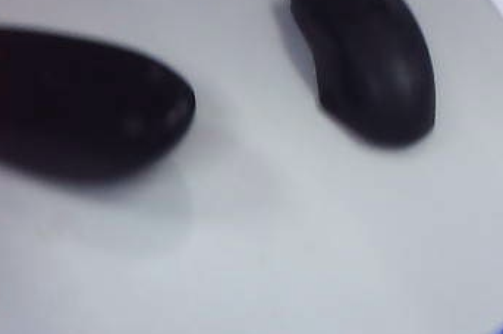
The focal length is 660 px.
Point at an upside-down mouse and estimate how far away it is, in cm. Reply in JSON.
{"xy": [62, 103], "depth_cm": 27.2}
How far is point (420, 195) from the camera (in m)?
0.344
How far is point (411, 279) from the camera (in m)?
0.319
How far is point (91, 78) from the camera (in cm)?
27.7
